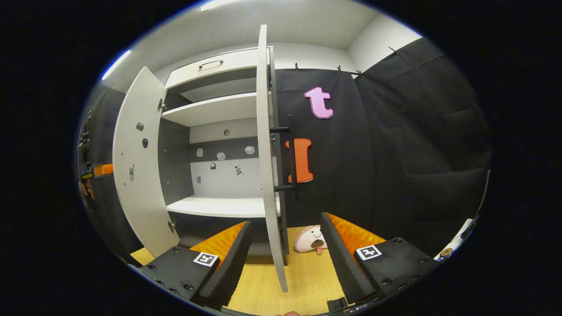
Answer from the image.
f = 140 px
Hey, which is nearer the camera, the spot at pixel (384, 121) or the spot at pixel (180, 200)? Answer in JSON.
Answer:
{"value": "spot at pixel (180, 200)"}
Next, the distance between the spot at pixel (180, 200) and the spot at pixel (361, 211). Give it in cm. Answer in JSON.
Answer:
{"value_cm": 75.6}
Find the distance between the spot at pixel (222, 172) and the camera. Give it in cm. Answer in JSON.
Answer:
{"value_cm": 44.7}
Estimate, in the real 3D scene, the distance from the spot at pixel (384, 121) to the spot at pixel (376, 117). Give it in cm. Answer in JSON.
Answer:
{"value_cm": 4.6}
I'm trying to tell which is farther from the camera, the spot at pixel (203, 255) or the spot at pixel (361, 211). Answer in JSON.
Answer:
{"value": "spot at pixel (361, 211)"}
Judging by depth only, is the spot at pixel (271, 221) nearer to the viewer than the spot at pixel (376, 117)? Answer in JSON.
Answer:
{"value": true}
